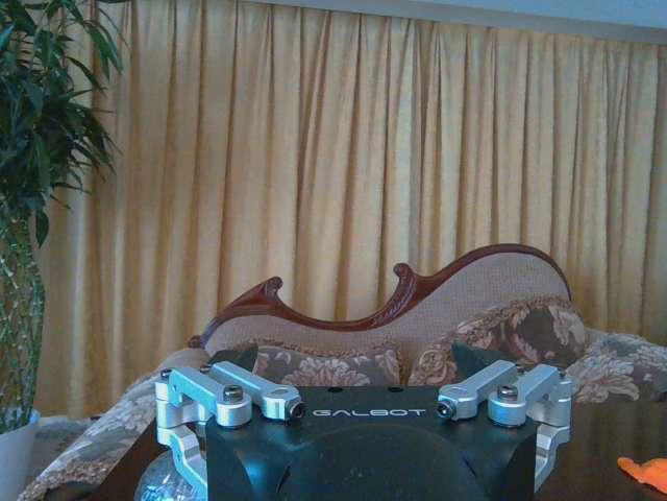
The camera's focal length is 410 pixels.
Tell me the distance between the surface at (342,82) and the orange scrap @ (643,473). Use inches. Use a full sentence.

Between the surface at (342,82) and the orange scrap @ (643,473), the distance is 87.9 in.

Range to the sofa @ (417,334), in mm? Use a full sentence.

From where the picture was taken, the sofa @ (417,334) is about 1734 mm away.

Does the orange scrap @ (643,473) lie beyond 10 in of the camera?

Yes

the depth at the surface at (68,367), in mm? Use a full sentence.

The distance from the camera to the surface at (68,367) is 2122 mm.

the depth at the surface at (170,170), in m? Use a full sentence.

From where the picture was taken, the surface at (170,170) is about 2.183 m away.

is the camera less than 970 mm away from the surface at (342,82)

No

